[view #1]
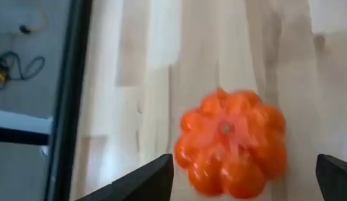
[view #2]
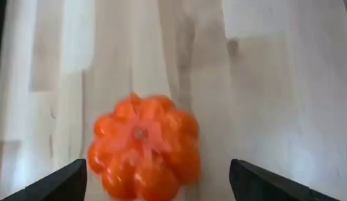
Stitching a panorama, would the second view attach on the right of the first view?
yes
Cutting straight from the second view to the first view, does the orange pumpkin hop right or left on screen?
right
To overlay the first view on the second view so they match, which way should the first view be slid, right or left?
left
